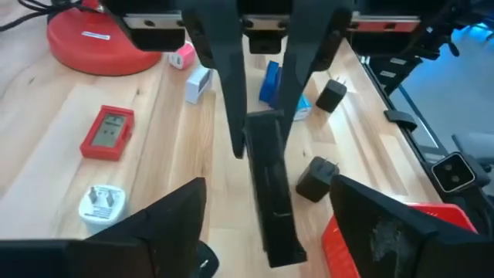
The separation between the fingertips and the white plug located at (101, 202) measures 15.5 centimeters.
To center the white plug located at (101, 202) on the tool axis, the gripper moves 12.6 centimeters left and 5.6 centimeters down.
